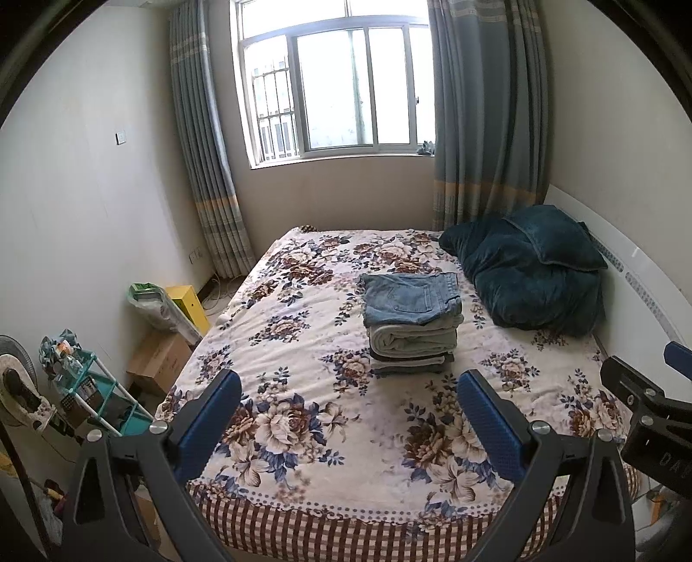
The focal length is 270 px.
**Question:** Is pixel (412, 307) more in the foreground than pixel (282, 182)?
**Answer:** yes

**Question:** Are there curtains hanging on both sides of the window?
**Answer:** Yes, curtains hang on both sides of the window.

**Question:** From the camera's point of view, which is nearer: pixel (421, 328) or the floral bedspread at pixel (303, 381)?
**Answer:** I'd say pixel (421, 328).

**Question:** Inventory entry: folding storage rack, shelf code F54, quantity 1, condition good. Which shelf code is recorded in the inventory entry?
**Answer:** Shelf code F54.

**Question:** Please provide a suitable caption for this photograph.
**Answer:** Robotic grippers before a neatly stacked pile of clothes in a bedroom.

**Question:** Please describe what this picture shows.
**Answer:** The picture shows a bedroom in which robotic grippers extend over a bed with a floral cover, on which there are a stack of folded clothes and a heap of dark teal bedding, with a curtained window behind.

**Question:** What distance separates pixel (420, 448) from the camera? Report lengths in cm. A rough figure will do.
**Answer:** Roughly 66 centimetres.

